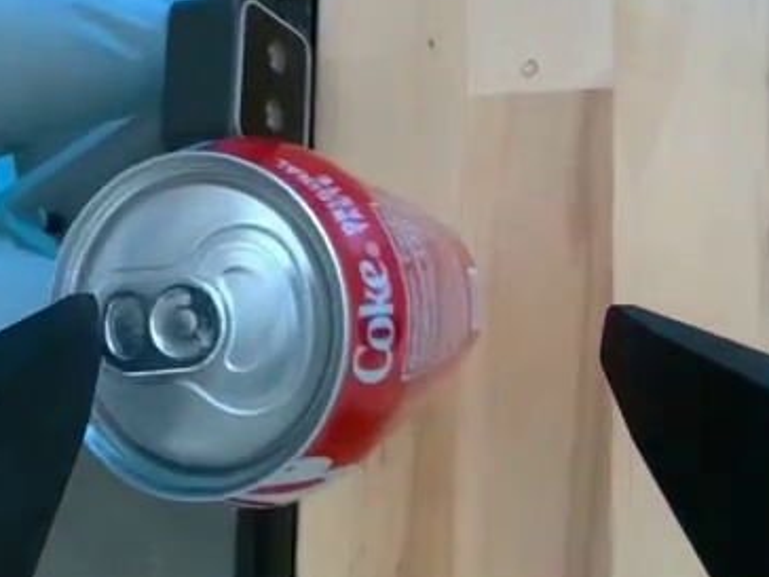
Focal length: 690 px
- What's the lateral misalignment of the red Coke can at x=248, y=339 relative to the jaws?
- left by 0.019 meters
